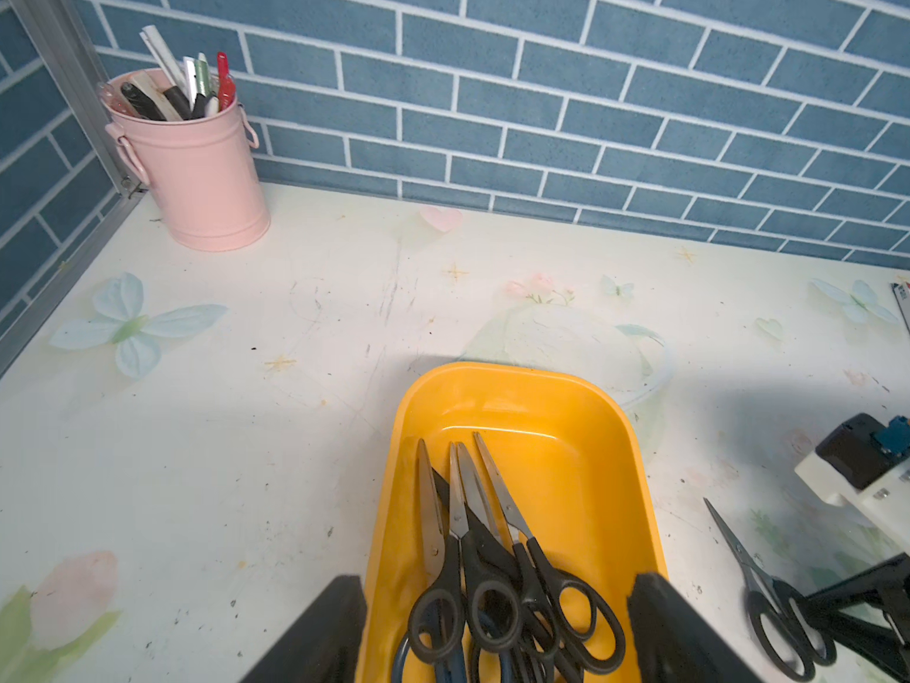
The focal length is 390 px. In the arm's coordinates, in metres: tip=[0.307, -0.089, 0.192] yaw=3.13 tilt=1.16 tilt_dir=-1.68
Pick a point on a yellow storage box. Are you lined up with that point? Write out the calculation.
Yellow storage box: pixel (524, 404)
Spot straight below the gripper: (437, 644)
Offset right in the picture ~ 0.056 m
Offset up in the picture ~ 0.149 m
Picture right, in the arm's axes = (cos(yaw), sin(yaw)) = (cos(3.13), sin(3.13)) = (-1.000, 0.012)
Picture up, in the arm's axes = (-sin(yaw), cos(yaw)) = (-0.012, -1.000)
Move = offset right * picture right + offset up * picture up = 0.056 * (-1.000, 0.012) + 0.149 * (-0.012, -1.000) = (-0.058, -0.148) m
Goal = tip + move = (0.307, -0.089) + (-0.058, -0.148) = (0.249, -0.237) m
Distance to move = sqrt((-0.058)**2 + (-0.148)**2) = 0.159 m
Lined up (within 0.02 m)? 0.159 >= 0.02, so no
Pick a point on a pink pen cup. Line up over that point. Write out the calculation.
Pink pen cup: pixel (200, 175)
Spot straight below the gripper: (437, 644)
Offset right in the picture ~ -0.240 m
Offset up in the picture ~ 0.316 m
Picture right, in the arm's axes = (cos(yaw), sin(yaw)) = (cos(3.13), sin(3.13)) = (-1.000, 0.012)
Picture up, in the arm's axes = (-sin(yaw), cos(yaw)) = (-0.012, -1.000)
Move = offset right * picture right + offset up * picture up = -0.240 * (-1.000, 0.012) + 0.316 * (-0.012, -1.000) = (0.236, -0.319) m
Goal = tip + move = (0.307, -0.089) + (0.236, -0.319) = (0.543, -0.408) m
Distance to move = sqrt(0.236**2 + (-0.319)**2) = 0.397 m
Already lined up (within 0.02 m)? 0.397 >= 0.02, so no
